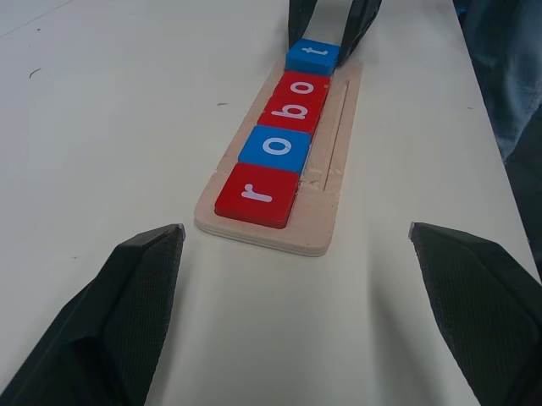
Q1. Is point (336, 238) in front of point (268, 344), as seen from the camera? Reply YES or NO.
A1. NO

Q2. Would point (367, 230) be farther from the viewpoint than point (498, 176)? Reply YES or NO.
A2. NO

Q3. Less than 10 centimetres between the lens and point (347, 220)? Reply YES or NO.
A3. NO

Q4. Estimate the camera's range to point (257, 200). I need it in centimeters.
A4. The camera is 13.9 centimetres from point (257, 200).

